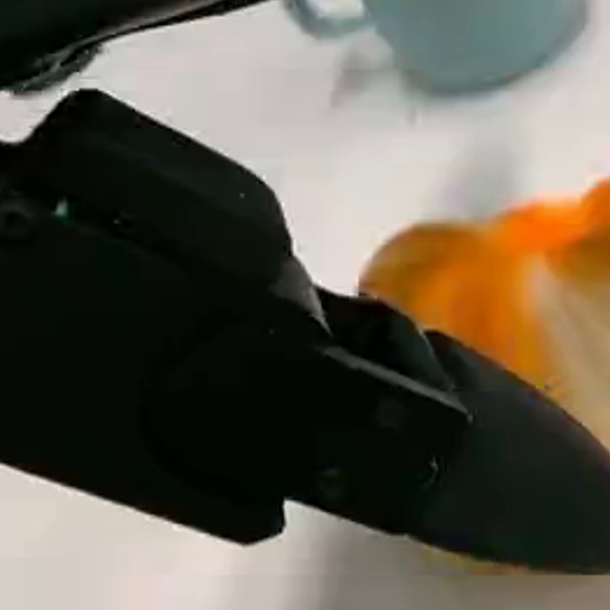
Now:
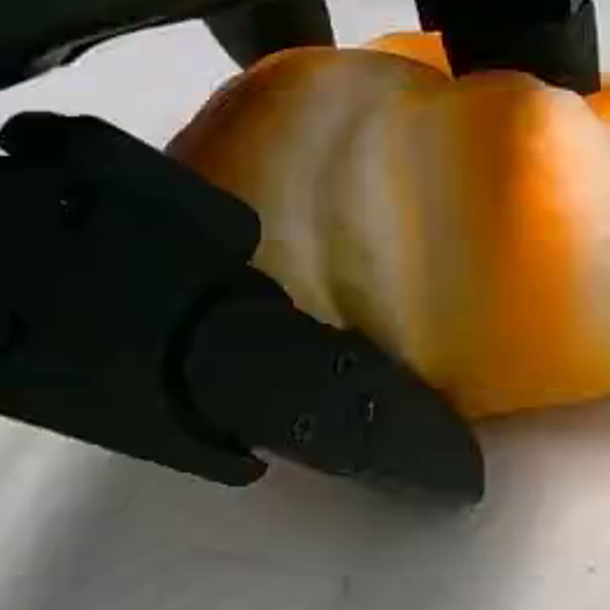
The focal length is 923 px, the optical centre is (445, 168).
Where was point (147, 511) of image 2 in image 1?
[438, 584]
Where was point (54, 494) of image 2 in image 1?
[354, 597]
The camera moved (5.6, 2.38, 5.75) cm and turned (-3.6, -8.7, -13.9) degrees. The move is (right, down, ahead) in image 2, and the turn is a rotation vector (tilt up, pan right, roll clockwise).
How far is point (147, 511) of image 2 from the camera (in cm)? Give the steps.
Match in image 1: (438, 584)
Lens distortion: small
Without the rotation = (438, 584) rotated by (3.6, 8.7, 13.9) degrees = (485, 521)
Parallax in x = 485 - 147 = 338 px
Pixels from centre = 485 - 445 = 40 px
Depth = (focal length * move right - pixels from centre * move ahead) / parallax = (923 * 5.6 - 40 * 5.75) / 338 = (5168.8 - 230) / 338 = 4938.8 / 338 = 14.6 cm
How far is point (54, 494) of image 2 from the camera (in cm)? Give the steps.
Match in image 1: (354, 597)
Lens distortion: too large to triangulate
Estimated depth: about 15.4 cm
